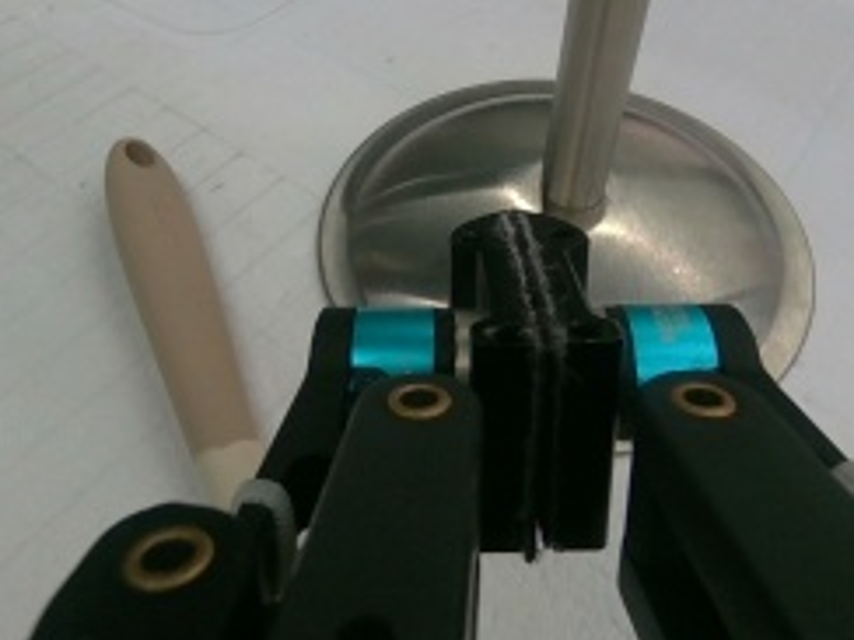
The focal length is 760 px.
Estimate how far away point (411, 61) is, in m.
0.293
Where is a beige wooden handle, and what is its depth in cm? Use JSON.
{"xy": [159, 239], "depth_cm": 21.4}
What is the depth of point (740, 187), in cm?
23.8
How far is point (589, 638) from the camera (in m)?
0.160
